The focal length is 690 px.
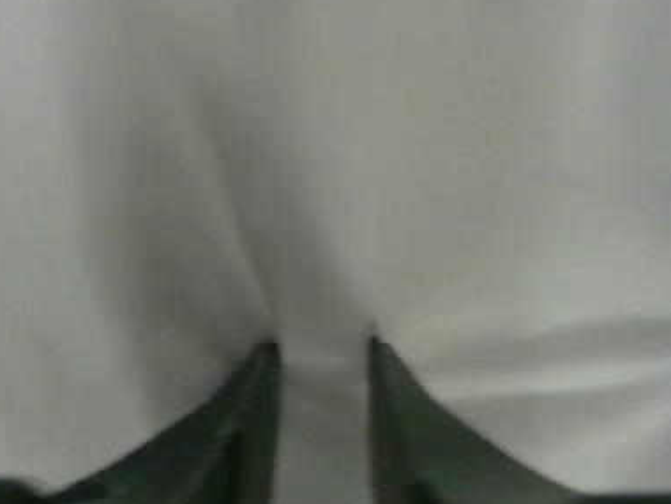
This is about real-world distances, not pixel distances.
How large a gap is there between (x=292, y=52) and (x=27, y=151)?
51 mm

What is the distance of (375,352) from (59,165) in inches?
2.73

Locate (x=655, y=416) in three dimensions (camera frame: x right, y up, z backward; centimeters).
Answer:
(7.4, -3.8, -15.8)

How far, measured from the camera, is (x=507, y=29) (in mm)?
132

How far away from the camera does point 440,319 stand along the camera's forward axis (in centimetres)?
14.6

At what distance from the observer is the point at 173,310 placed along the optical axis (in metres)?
0.139

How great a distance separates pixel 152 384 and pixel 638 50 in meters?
0.118

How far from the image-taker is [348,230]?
13.8 cm

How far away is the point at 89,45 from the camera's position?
0.399 ft

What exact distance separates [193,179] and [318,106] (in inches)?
1.08

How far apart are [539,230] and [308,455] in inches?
2.71

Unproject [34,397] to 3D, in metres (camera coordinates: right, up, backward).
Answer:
(-0.061, -0.029, -0.138)

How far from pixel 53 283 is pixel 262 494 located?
0.185 ft

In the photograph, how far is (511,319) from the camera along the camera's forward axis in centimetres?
14.8

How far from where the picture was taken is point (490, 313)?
0.482 ft

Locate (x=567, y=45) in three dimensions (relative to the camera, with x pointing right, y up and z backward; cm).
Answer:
(4.5, 4.0, -13.5)

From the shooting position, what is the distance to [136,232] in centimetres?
13.3

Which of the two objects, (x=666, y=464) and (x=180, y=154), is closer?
(x=180, y=154)

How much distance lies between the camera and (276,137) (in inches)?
5.19

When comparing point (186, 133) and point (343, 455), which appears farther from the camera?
point (343, 455)

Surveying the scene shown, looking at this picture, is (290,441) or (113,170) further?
(290,441)
